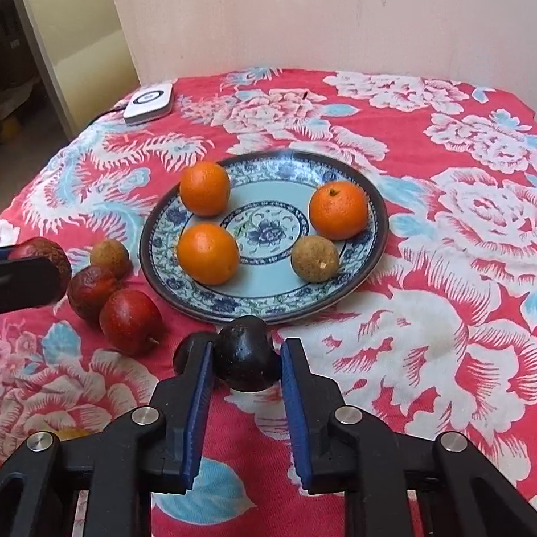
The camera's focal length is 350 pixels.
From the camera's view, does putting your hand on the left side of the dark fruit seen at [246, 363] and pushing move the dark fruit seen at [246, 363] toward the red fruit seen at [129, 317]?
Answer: no
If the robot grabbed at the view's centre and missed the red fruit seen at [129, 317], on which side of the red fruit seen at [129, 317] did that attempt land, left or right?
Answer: right
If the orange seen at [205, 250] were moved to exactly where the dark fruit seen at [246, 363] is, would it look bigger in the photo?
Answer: yes
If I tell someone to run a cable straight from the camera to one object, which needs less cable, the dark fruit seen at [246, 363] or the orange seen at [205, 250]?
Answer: the dark fruit
